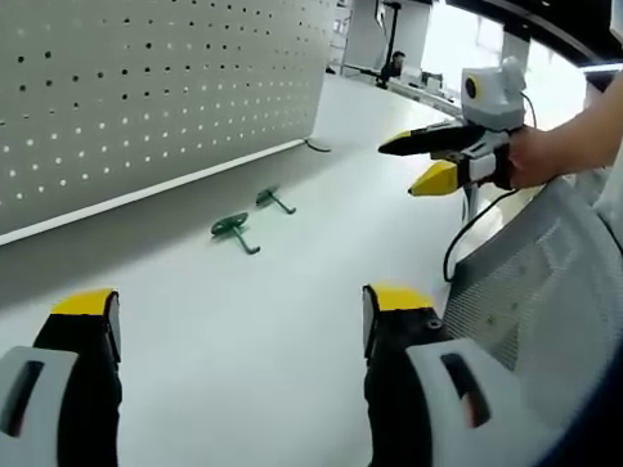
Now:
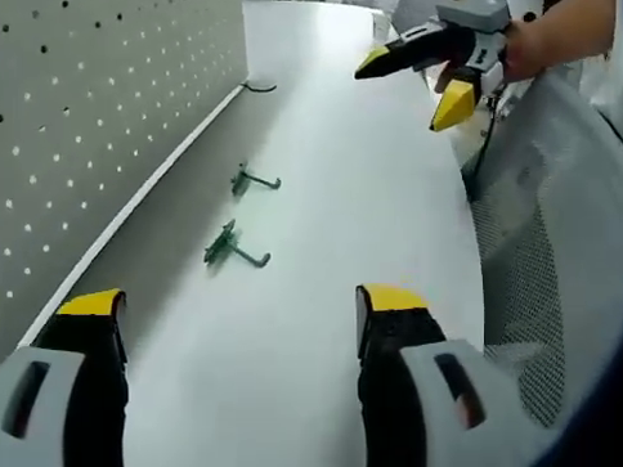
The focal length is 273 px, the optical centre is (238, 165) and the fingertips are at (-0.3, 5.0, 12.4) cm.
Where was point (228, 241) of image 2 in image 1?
[235, 227]
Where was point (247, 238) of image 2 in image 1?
[251, 234]
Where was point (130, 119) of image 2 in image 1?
[190, 123]
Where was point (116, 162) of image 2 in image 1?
[165, 148]
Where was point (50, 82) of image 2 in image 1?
[144, 70]
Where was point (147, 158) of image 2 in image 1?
[188, 159]
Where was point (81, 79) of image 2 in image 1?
[168, 78]
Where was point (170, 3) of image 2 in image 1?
[264, 51]
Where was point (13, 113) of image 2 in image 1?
[109, 77]
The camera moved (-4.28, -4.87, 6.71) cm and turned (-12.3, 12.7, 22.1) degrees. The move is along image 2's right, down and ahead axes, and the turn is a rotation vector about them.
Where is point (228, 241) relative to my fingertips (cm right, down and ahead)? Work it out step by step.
Same point in image 1: (235, 227)
Lens distortion: small
With the camera's turn undone = (235, 227) rotated by (12.3, -12.7, -22.1) degrees = (188, 177)
Disparity in y = 177 - 241 = -64 px
Pixels from centre = 177 - 165 = 12 px
Depth = (focal length · move down - pixels from centre · move ahead) / disparity = (273 · (-4.87) - 12 · 6.71) / (-64) = (-1329.51 - 80.52) / (-64) = -1410.03 / (-64) = 22.0 cm
Right of the camera ≈ -0.9 cm
Down from the camera ≈ 6.3 cm
From the fingertips = (right, down, depth) - fingertips = (-0.9, 6.3, 22.0) - (-0.3, 5.0, 12.4) = (-0.6, 1.3, 9.6) cm
Is that point where the fingertips would close? no
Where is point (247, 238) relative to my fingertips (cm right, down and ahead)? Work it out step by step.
Same point in image 1: (251, 234)
Lens distortion: small
With the camera's turn undone = (251, 234) rotated by (12.3, -12.7, -22.1) degrees = (205, 177)
Disparity in y = 177 - 238 = -61 px
Pixels from centre = 177 - 165 = 12 px
Depth = (focal length · move down - pixels from centre · move ahead) / disparity = (273 · (-4.87) - 12 · 6.71) / (-61) = (-1329.51 - 80.52) / (-61) = -1410.03 / (-61) = 23.1 cm
Right of the camera ≈ 0.8 cm
Down from the camera ≈ 6.4 cm
From the fingertips = (right, down, depth) - fingertips = (0.8, 6.4, 23.1) - (-0.3, 5.0, 12.4) = (1.1, 1.4, 10.7) cm
Is that point where the fingertips would close? no
